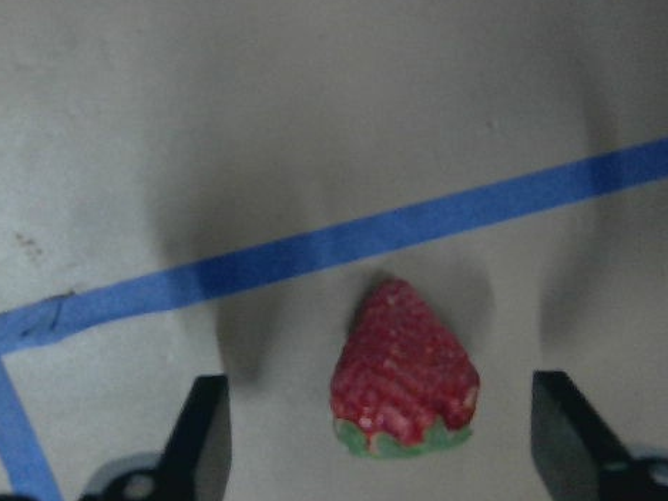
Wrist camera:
Give the horizontal offset in the image from the fingertips to the strawberry.
=> right 0.4 centimetres
